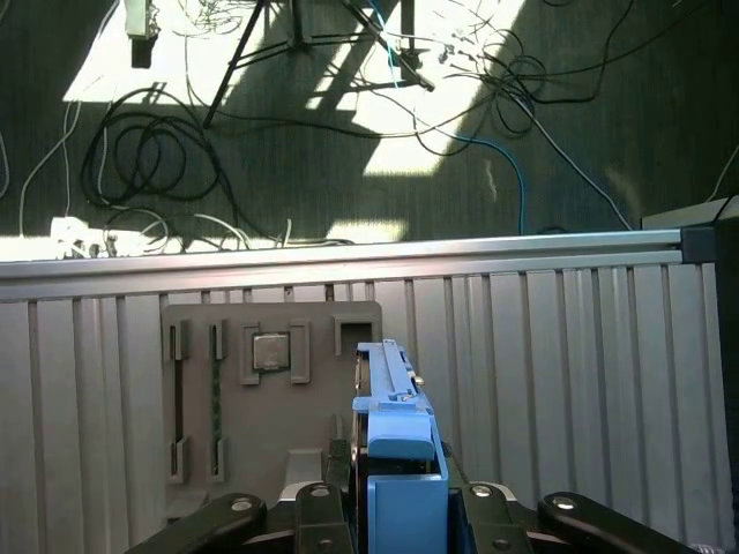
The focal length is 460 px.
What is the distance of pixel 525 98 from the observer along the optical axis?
54.32 inches

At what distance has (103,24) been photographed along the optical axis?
4.123ft

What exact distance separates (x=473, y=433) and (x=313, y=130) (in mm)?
1063

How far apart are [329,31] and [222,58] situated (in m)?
0.316

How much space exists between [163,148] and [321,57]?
519 mm

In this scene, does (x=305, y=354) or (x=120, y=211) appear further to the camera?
(x=120, y=211)

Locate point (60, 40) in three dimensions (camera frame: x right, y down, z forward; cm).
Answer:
(-85.4, -67.0, 124.8)

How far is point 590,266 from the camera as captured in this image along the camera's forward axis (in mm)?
479

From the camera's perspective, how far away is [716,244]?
492 millimetres

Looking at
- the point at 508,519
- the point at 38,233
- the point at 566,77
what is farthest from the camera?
the point at 566,77

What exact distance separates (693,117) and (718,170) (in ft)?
0.611

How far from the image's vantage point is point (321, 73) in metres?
1.311

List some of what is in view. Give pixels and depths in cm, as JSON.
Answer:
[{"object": "table", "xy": [579, 345], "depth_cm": 47.7}]

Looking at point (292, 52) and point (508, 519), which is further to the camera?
point (292, 52)

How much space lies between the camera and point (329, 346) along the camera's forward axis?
0.440 meters

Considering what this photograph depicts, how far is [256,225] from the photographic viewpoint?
4.208ft

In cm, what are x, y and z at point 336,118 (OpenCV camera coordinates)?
(-9.6, -47.6, 131.4)

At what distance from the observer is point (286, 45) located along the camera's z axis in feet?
4.277
